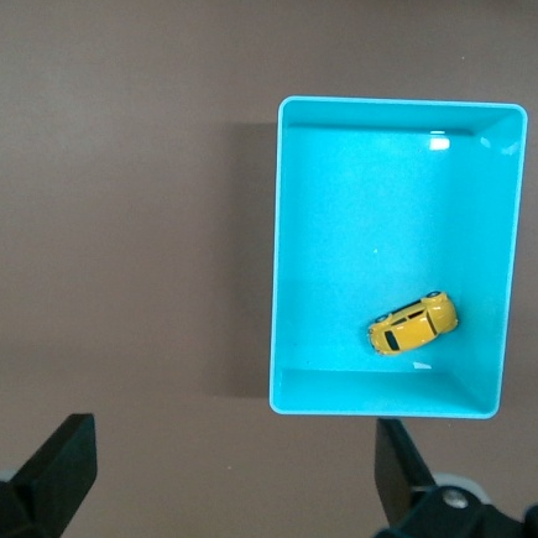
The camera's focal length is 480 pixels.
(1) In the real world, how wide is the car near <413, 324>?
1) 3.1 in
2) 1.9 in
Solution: 2
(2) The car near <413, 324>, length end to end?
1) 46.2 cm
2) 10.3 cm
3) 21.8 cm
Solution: 2
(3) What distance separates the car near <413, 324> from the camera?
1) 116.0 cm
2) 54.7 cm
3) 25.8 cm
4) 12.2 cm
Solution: 2
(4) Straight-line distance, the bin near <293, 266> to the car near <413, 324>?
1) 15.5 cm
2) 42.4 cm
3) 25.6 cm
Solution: 1
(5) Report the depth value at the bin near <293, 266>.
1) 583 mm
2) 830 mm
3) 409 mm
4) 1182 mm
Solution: 1
